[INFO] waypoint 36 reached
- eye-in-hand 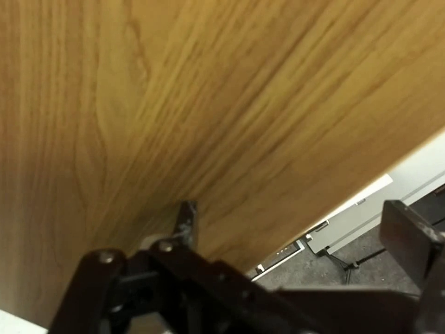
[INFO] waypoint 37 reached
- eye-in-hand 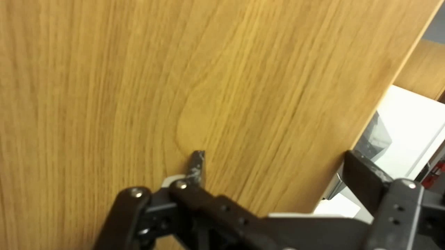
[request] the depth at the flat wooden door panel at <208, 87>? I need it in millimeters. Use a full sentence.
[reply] In camera coordinates, the flat wooden door panel at <208, 87> has a depth of 139 mm.
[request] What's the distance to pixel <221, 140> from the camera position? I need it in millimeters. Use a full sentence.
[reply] Pixel <221, 140> lies at roughly 153 mm from the camera.
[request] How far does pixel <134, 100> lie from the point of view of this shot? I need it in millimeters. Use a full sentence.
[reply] The depth of pixel <134, 100> is 141 mm.
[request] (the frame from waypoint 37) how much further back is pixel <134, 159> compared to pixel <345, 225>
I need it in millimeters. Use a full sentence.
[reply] Along the viewing axis, pixel <134, 159> lies beyond pixel <345, 225> by 66 mm.
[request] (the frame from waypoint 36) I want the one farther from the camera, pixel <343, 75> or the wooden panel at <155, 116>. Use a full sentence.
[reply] Of pixel <343, 75> and the wooden panel at <155, 116>, the camera is farther from the wooden panel at <155, 116>.
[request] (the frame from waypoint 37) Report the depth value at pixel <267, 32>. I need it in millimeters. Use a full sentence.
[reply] The distance from the camera to pixel <267, 32> comes out to 130 mm.
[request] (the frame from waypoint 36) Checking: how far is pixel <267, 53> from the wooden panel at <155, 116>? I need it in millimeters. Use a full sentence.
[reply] Measured in 3D, the distance from pixel <267, 53> to the wooden panel at <155, 116> is 48 mm.
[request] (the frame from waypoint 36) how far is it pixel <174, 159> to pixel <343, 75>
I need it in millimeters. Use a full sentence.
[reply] The Euclidean distance from pixel <174, 159> to pixel <343, 75> measures 72 mm.
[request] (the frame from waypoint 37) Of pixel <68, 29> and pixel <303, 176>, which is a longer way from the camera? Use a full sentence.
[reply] Of pixel <68, 29> and pixel <303, 176>, the one sitting further away is pixel <303, 176>.
